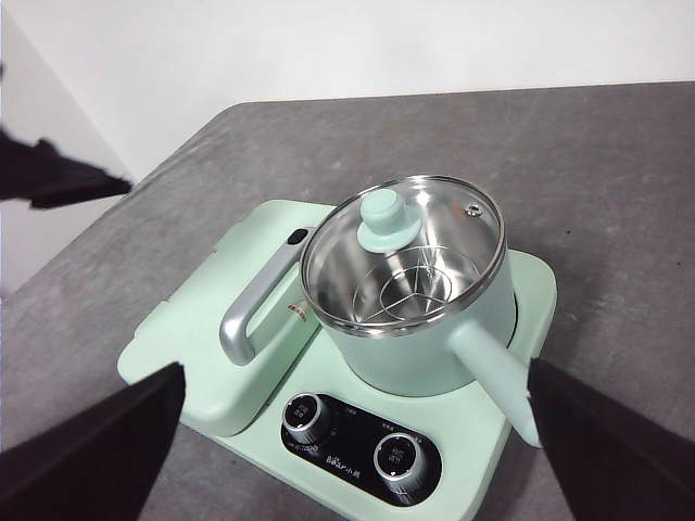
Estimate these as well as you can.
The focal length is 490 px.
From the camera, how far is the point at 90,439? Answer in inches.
3.4 in.
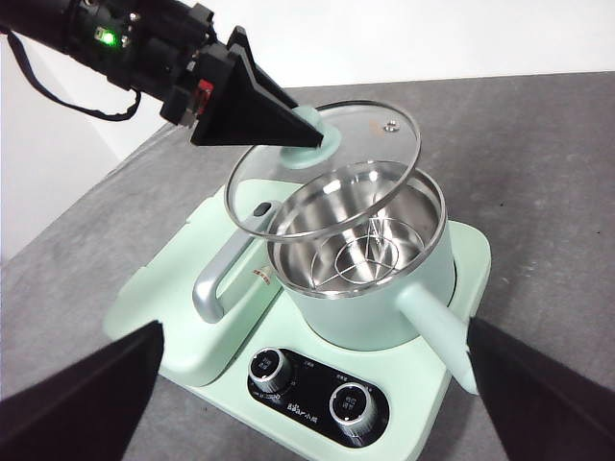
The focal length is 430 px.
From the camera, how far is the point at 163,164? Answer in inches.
34.6 in.
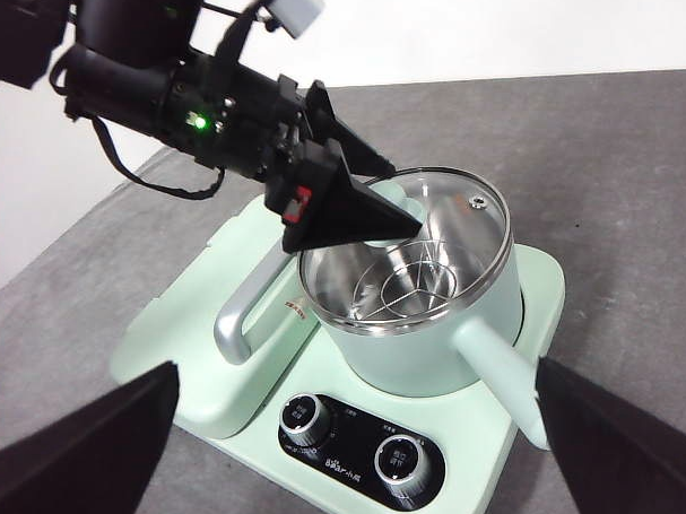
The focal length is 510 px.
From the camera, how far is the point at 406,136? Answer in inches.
28.8 in.
